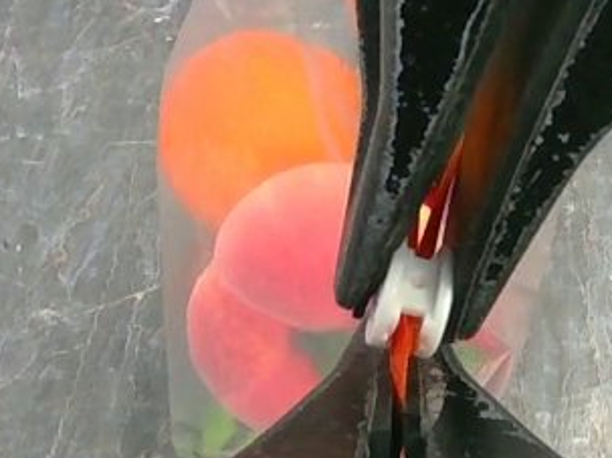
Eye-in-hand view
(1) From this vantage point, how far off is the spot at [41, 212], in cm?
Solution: 40.8
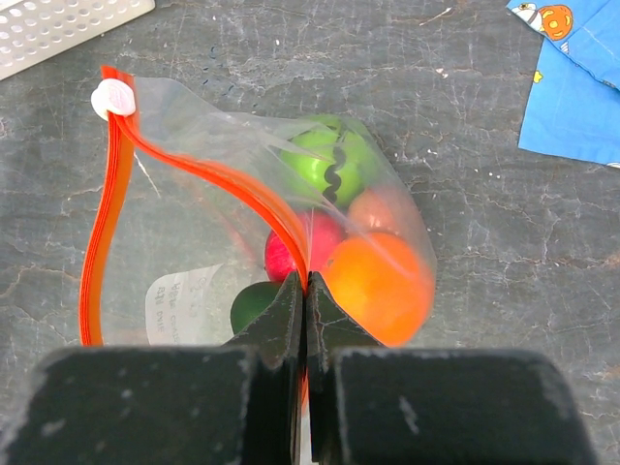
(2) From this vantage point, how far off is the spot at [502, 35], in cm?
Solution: 35.5
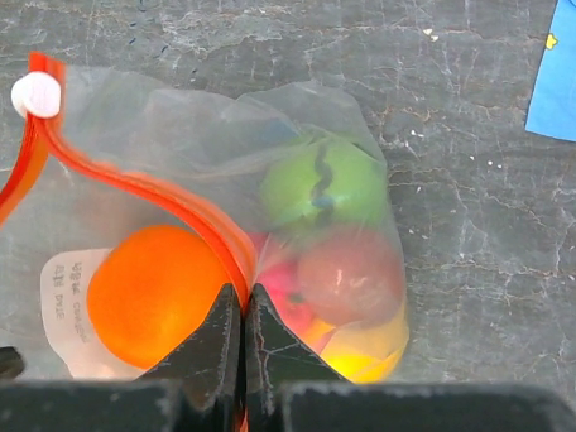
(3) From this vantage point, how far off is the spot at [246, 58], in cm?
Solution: 39.1
